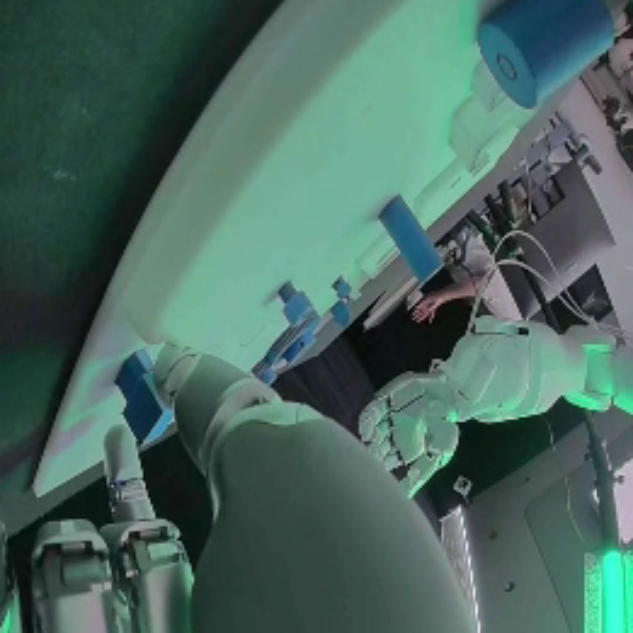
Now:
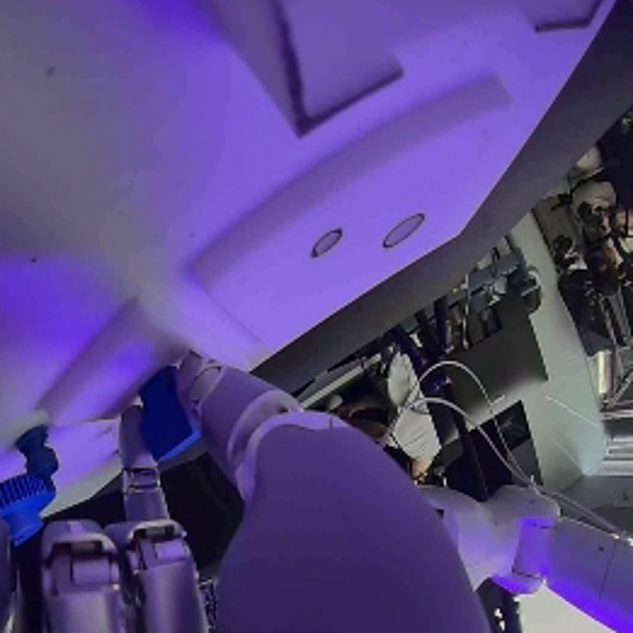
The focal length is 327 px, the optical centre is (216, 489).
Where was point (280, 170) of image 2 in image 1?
[442, 165]
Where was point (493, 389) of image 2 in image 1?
[563, 260]
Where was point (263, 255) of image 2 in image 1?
[434, 193]
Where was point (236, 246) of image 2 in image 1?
[427, 190]
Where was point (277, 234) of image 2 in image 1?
[439, 185]
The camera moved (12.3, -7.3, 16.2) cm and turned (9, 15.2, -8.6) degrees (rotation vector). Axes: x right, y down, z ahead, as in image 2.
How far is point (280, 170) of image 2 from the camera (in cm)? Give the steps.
Same point in image 1: (442, 165)
Lens distortion: too large to triangulate
Estimated depth ≈ 6.6 cm
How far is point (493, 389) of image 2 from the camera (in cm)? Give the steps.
Same point in image 1: (563, 260)
Lens distortion: too large to triangulate
Estimated depth ≈ 99.0 cm
